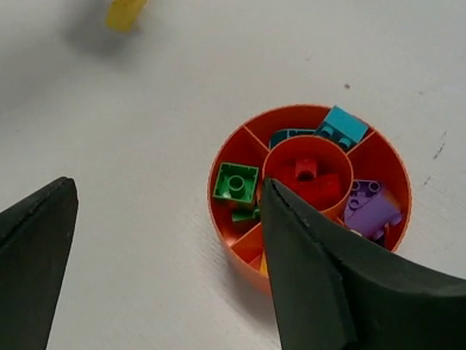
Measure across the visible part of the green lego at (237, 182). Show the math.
Actual size ≈ 3.1 cm
Edge pixels: (233, 200), (241, 165)
Apparent size = √((241 − 233)² + (200 − 165)²) = 36 px
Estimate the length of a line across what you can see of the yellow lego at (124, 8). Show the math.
Actual size ≈ 3.8 cm
Edge pixels: (112, 1), (138, 16)
Apparent size = √((138 − 112)² + (16 − 1)²) = 30 px
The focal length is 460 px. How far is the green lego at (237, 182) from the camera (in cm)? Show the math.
Depth = focal length × actual size / apparent size = 460 × 3.1 / 36 = 39.6 cm
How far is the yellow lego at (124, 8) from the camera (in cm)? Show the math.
Depth = focal length × actual size / apparent size = 460 × 3.8 / 30 = 58.3 cm
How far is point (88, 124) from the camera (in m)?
0.528
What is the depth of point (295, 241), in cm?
10.4
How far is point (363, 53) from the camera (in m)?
0.513
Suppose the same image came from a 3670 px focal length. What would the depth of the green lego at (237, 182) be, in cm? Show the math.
Depth = focal length × actual size / apparent size = 3670 × 3.1 / 36 = 316.0 cm
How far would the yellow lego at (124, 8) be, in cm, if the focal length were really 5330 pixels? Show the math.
Depth = focal length × actual size / apparent size = 5330 × 3.8 / 30 = 675.1 cm
